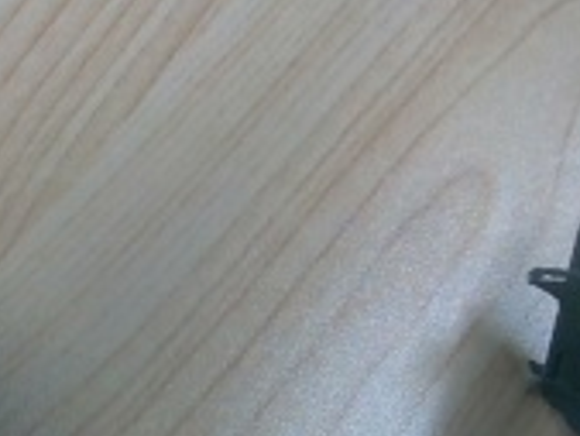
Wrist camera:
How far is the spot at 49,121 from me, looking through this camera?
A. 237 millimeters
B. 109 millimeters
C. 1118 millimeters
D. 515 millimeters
B
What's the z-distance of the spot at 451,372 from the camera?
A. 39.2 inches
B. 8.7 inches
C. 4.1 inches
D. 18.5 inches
C
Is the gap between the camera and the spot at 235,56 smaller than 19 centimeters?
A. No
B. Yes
B
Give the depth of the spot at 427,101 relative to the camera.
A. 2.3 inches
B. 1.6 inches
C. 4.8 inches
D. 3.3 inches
C
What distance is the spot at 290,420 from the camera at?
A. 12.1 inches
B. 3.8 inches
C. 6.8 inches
B
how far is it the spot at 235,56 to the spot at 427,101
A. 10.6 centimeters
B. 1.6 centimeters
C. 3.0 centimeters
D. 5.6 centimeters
C
